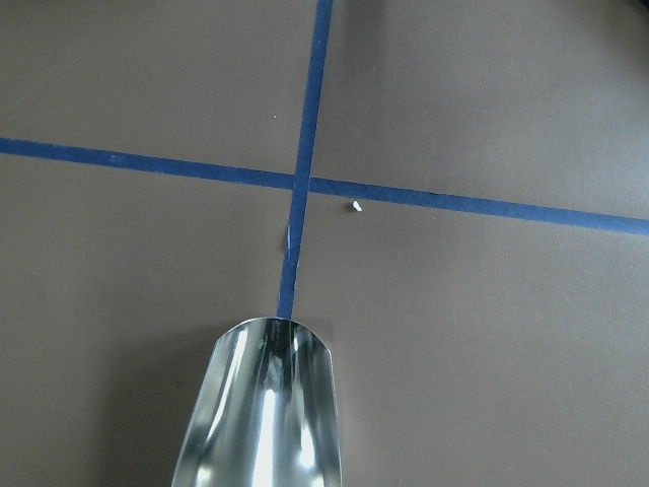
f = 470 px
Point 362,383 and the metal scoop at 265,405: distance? 6.6 cm
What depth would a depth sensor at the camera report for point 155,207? 30.8 cm
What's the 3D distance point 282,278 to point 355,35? 17.0 cm
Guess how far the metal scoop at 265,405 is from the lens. 28.9 cm
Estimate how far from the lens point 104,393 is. 30.4 cm
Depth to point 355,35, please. 31.4 cm
